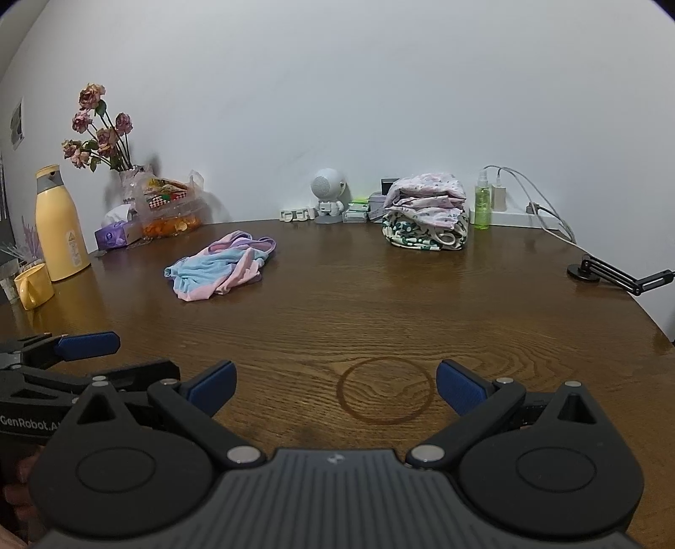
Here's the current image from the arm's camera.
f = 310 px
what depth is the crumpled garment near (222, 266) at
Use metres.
0.473 metres.

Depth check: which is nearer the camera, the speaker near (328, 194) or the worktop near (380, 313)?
The worktop.

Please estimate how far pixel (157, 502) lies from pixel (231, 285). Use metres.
0.419 metres.

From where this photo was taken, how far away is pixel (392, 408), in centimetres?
21.9 centimetres.

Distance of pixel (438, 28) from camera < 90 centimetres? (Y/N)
Y.

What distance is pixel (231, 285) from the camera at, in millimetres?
436 millimetres.

